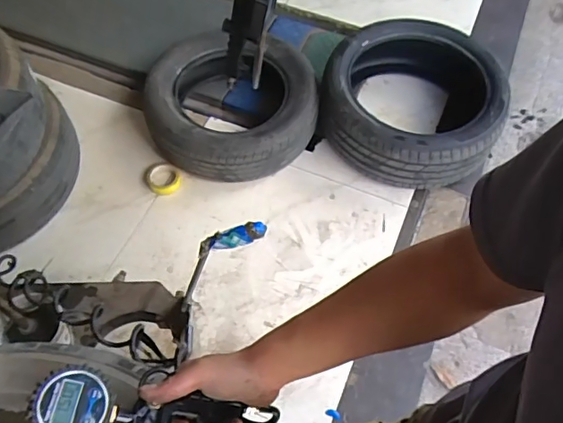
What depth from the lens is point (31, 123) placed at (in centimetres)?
136.6

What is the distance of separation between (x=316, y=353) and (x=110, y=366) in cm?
22.4

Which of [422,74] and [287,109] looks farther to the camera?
[422,74]

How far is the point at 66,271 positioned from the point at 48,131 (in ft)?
1.344

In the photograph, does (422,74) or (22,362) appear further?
(422,74)

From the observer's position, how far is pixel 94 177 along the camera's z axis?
158.6 cm

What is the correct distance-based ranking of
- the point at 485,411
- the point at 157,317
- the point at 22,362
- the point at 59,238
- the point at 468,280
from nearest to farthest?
the point at 485,411 → the point at 468,280 → the point at 22,362 → the point at 157,317 → the point at 59,238

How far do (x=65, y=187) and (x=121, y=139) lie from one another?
10.77 inches

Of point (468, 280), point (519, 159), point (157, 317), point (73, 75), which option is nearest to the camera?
point (519, 159)

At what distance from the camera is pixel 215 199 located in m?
1.612

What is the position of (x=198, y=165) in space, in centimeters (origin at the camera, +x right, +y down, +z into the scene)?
(-25.7, -14.2, 155.5)

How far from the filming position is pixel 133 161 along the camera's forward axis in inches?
64.81

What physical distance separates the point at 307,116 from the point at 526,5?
4.667ft

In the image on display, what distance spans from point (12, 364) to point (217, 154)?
3.407 feet

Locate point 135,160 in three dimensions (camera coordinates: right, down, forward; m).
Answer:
(-0.479, -0.166, 1.651)

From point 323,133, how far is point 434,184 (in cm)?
42.2

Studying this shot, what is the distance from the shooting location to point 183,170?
163.0 cm

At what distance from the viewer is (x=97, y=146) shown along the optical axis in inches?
64.77

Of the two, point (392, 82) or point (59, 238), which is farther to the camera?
point (392, 82)

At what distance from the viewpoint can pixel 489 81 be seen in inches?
65.16

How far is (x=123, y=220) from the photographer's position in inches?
61.04

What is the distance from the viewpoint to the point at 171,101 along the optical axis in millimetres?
1575

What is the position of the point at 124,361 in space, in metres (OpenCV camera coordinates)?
(-0.169, 0.162, 0.542)
